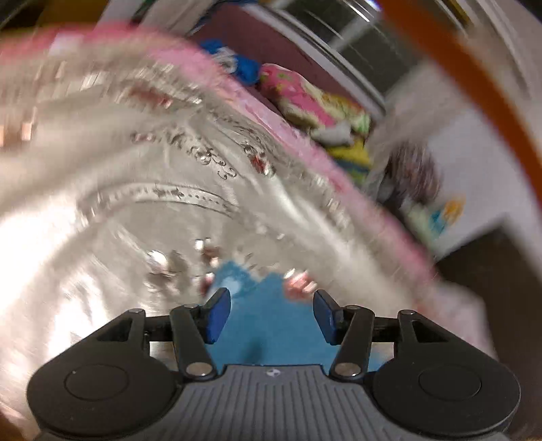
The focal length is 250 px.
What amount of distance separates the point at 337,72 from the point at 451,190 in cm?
128.2

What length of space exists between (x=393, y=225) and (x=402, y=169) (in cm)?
70.0

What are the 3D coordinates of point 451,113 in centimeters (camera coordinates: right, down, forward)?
(153.8, -108.4, 161.1)

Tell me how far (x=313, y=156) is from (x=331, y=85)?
1.133 metres

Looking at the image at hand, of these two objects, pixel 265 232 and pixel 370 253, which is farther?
pixel 370 253

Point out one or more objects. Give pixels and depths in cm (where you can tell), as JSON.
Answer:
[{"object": "dark cabinet", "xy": [501, 265]}, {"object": "bedspread", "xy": [101, 203], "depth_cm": 20.1}]

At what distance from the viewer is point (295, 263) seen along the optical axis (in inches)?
15.42

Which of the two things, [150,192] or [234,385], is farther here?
[150,192]

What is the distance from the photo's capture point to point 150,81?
1.390 ft

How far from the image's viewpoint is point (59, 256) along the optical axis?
0.480ft

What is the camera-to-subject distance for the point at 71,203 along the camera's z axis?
6.90 inches

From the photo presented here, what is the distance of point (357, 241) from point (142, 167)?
1.720ft

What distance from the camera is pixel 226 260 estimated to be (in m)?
0.295

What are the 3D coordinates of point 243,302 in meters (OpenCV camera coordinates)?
(-0.028, 0.058, 0.223)

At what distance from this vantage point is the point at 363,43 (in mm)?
1586

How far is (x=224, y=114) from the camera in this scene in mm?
542

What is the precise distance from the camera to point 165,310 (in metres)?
0.199

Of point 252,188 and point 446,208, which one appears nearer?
point 252,188
